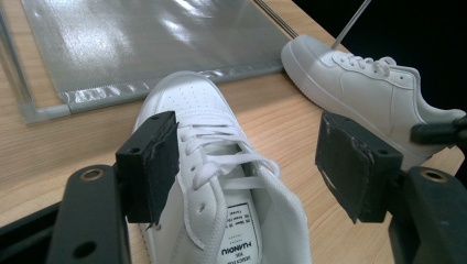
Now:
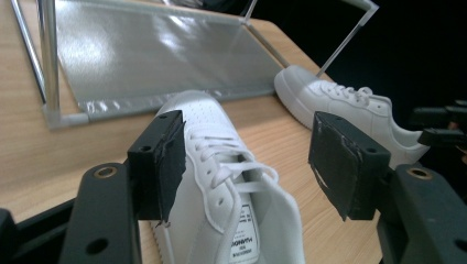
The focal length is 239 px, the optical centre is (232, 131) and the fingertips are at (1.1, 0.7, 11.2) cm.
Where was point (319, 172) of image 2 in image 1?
[327, 173]
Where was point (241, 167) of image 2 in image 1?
[235, 160]
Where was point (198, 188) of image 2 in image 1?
[180, 189]
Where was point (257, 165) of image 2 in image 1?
[253, 157]
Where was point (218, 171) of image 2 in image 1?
[203, 167]
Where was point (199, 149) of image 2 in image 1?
[185, 139]
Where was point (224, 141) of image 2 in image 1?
[216, 129]
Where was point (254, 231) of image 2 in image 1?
[255, 233]
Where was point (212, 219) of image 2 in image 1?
[190, 229]
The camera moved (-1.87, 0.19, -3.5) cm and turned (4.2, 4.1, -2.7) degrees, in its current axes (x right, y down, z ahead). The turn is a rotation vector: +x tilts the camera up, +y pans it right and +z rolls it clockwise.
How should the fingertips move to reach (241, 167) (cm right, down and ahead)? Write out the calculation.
Same point in image 1: (235, 160)
Lens distortion: small
Corrected for the turn = (235, 160) rotated by (-4.2, -4.1, 2.7) degrees = (216, 178)
Disparity in x = 216 - 241 = -25 px
Pixels from centre = 216 - 232 = -16 px
Depth = (focal length × move right - pixels from centre × move ahead) / disparity = (239 × (-1.87) - (-16) × (-3.5)) / (-25) = (-446.93 - 56) / (-25) = -502.93 / (-25) = 20.1 cm
Right of the camera = (x - centre x) × depth / focal length = (241 - 232) × 20.1 / 239 = 0.8 cm
Down from the camera = (y - centre y) × depth / focal length = (167 - 131) × 20.1 / 239 = 3.0 cm
From the fingertips = (right, down, depth) - fingertips = (0.8, 3.0, 20.1) - (1.1, 0.7, 11.2) = (-0.3, 2.3, 8.9) cm
Would closing now pinch that exact spot? no
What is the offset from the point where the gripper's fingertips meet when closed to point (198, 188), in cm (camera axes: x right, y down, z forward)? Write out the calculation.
Same point in image 1: (180, 189)
Lens distortion: small
Corrected for the turn = (180, 189) rotated by (-4.2, -4.1, 2.7) degrees = (157, 206)
Disparity in x = 157 - 198 = -41 px
Pixels from centre = 157 - 232 = -75 px
Depth = (focal length × move right - pixels from centre × move ahead) / disparity = (239 × (-1.87) - (-75) × (-3.5)) / (-41) = (-446.93 - 262.5) / (-41) = -709.43 / (-41) = 17.3 cm
Right of the camera = (x - centre x) × depth / focal length = (198 - 232) × 17.3 / 239 = -2.5 cm
Down from the camera = (y - centre y) × depth / focal length = (188 - 131) × 17.3 / 239 = 4.1 cm
From the fingertips = (right, down, depth) - fingertips = (-2.5, 4.1, 17.3) - (1.1, 0.7, 11.2) = (-3.6, 3.4, 6.1) cm
Would closing now pinch that exact spot? no
